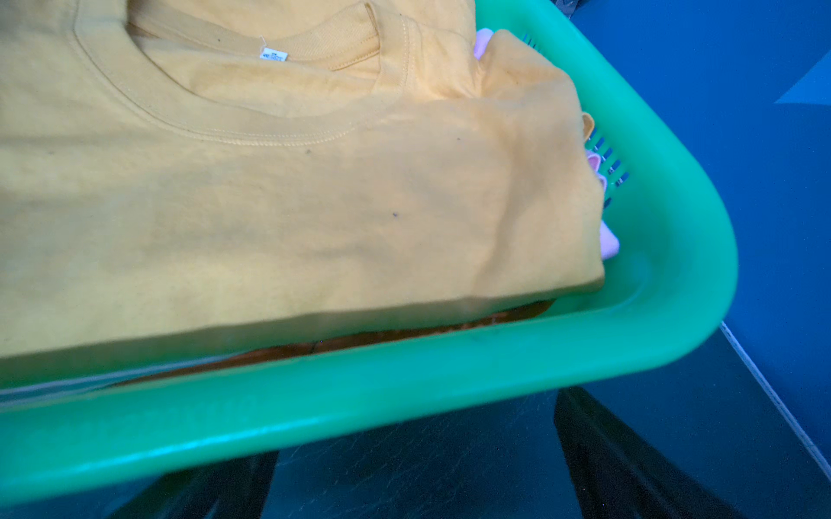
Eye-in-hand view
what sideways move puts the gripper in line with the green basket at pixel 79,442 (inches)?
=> left 3 in
